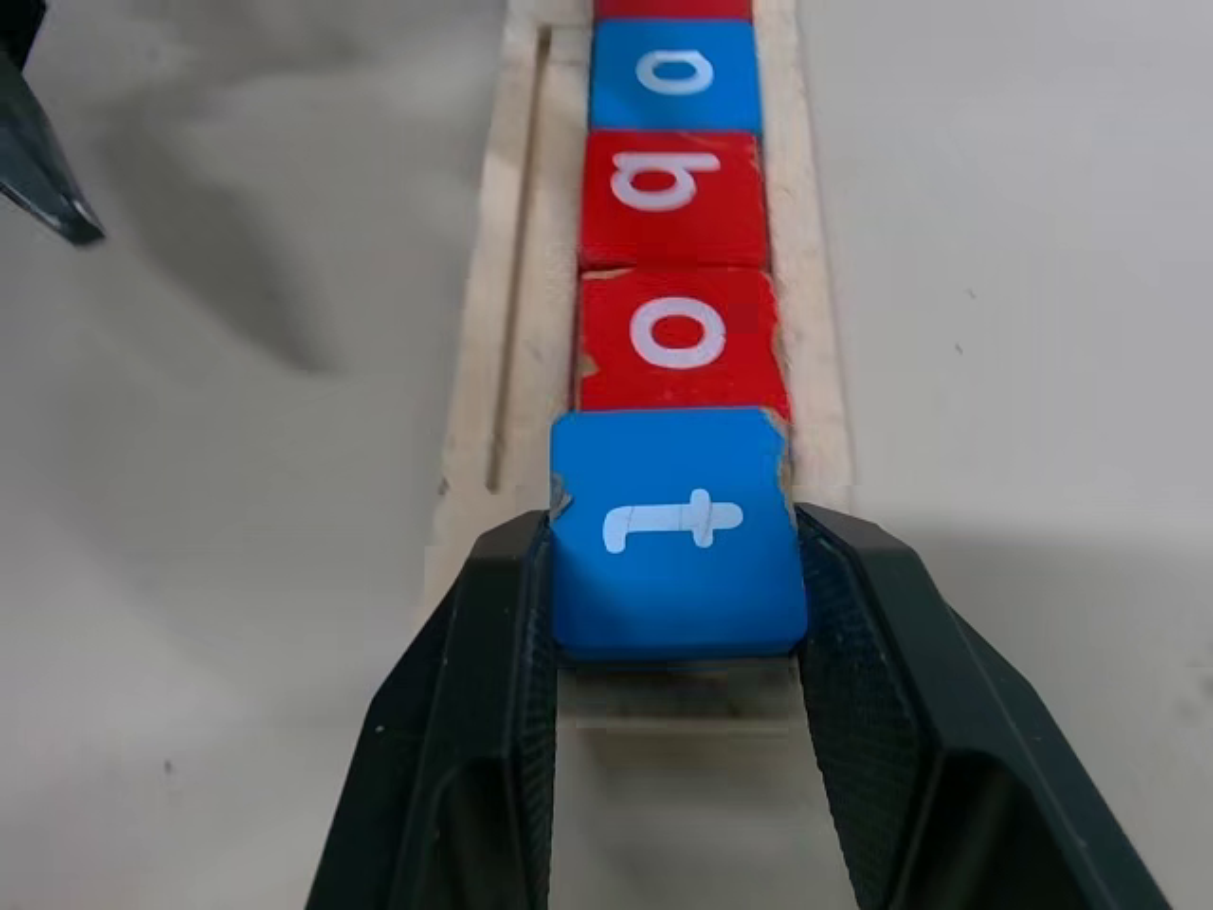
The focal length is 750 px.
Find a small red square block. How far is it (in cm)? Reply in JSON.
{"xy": [675, 200], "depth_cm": 12.7}
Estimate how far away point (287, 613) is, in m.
0.10
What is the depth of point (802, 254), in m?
0.13
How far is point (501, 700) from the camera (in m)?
0.06
